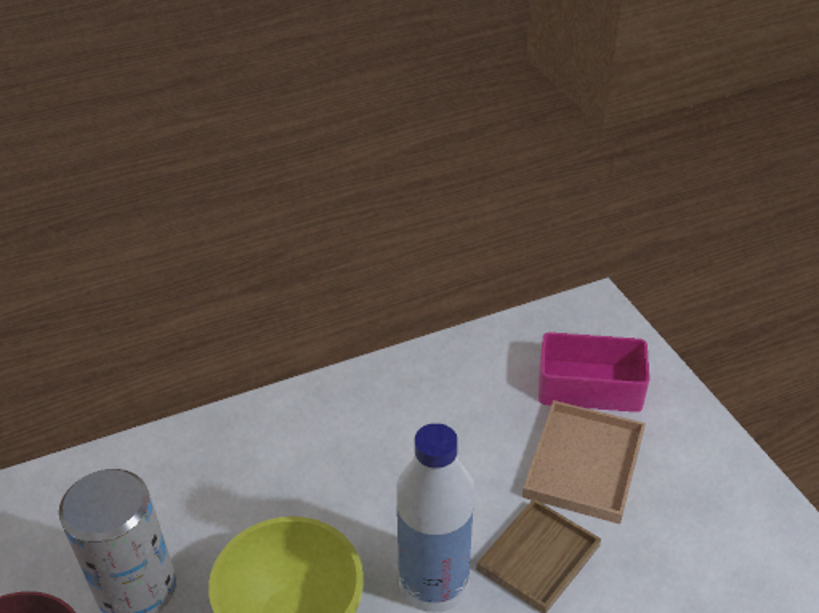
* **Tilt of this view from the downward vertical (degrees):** 48°
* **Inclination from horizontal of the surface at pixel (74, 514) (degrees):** 1°
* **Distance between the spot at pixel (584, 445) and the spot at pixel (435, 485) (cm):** 25.9 centimetres
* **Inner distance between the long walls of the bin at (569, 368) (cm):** 5.5 centimetres
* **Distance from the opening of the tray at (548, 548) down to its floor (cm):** 0.8 centimetres
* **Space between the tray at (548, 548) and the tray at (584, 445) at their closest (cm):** 0.5 centimetres
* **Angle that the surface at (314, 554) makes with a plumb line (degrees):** 34°
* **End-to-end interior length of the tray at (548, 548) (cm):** 7.8 centimetres
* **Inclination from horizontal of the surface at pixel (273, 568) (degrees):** 46°
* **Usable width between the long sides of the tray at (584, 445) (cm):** 8.0 centimetres
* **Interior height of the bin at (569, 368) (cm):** 3.6 centimetres
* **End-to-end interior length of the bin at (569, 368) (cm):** 9.3 centimetres
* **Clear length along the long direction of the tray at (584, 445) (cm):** 10.3 centimetres
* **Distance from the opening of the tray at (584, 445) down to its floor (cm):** 1.1 centimetres
